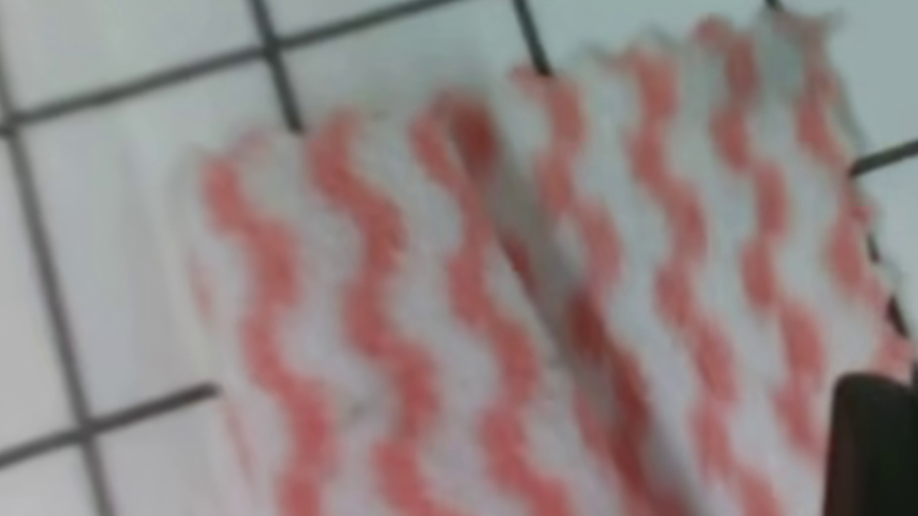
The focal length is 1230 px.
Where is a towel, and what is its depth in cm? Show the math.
Pixel: (530, 322)
Edge pixels: (222, 394), (885, 286)
Apparent span = √((885 − 222)² + (394 − 286)²) = 672 px
True span ≈ 11.3 cm
Distance = focal length × true span ÷ apparent span = 1230 × 11.3 ÷ 672 = 20.7 cm
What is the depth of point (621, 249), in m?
0.213
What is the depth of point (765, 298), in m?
0.214
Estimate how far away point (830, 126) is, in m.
0.218
